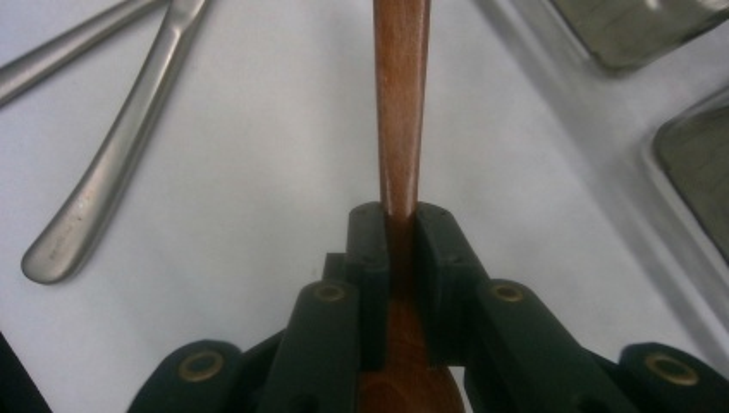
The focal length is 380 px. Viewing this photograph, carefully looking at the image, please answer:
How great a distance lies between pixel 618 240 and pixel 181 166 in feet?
0.559

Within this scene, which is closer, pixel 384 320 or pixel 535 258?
pixel 384 320

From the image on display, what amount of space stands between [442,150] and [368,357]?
3.60 inches

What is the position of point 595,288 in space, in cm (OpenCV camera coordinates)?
(8.8, 3.1, 14.2)

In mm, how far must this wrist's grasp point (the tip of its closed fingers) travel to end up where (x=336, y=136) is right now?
50

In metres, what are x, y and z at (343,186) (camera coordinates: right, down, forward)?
(-0.008, -0.008, 0.144)

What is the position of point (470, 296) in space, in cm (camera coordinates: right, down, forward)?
(2.0, 1.7, 7.2)

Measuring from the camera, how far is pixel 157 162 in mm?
145

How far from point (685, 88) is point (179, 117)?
0.196 meters

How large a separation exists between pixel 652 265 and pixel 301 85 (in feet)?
0.497

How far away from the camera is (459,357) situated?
3.01 inches

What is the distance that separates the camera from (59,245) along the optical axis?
0.139 meters

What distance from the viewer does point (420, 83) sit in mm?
80

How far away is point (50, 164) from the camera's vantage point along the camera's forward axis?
0.145 m

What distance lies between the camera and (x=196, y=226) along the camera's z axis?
144 mm

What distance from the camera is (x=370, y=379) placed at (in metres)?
0.083

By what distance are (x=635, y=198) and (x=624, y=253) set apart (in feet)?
0.071

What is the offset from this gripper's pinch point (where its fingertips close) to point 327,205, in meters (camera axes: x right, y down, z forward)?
(-0.023, -0.007, 0.031)

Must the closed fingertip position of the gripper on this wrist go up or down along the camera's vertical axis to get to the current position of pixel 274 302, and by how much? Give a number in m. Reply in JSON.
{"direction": "down", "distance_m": 0.030}

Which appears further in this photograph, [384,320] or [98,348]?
[98,348]

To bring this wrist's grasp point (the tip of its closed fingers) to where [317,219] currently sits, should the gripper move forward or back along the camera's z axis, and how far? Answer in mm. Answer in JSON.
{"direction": "forward", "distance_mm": 31}

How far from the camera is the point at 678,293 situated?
141 millimetres

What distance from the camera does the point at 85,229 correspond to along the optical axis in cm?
14.0

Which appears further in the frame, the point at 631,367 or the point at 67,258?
the point at 67,258

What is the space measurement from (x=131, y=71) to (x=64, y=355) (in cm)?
11.3
